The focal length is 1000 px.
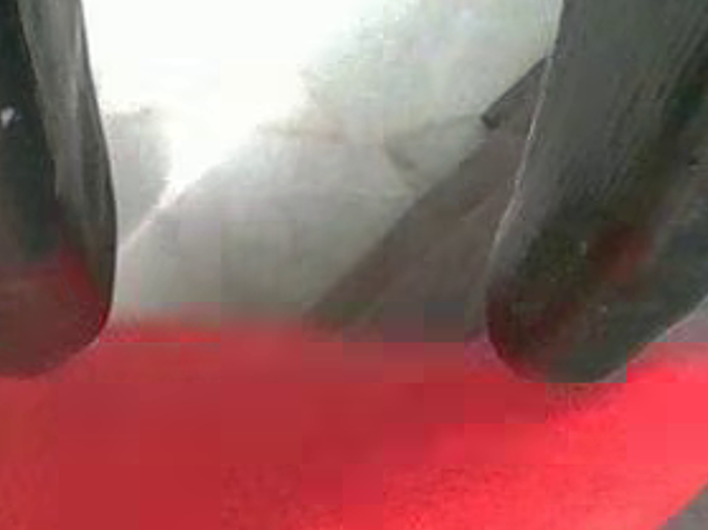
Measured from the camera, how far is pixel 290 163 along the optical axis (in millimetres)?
719

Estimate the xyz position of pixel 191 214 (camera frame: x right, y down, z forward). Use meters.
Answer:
(-0.116, -0.035, 0.708)

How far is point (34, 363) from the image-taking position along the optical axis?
8.7 cm

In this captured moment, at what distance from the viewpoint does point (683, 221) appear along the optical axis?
0.246 feet

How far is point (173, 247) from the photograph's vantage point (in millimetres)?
709

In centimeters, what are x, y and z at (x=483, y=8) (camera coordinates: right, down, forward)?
(8.8, -17.8, 73.5)

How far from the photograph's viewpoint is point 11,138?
0.195 ft

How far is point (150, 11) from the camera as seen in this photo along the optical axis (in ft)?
2.177

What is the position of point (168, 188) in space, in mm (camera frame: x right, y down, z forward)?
(-130, -53, 697)

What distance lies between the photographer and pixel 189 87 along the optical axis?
685mm

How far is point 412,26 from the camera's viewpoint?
2.368ft

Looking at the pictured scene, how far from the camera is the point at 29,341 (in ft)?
0.270
